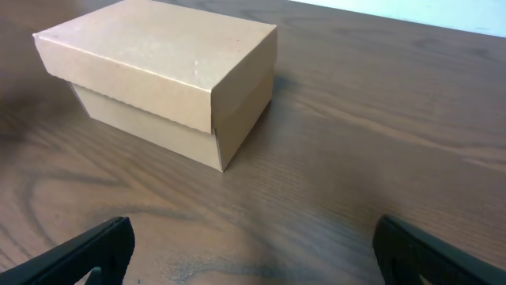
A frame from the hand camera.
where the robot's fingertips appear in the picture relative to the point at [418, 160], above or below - below
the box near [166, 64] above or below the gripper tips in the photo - above
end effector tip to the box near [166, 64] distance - 0.162 m
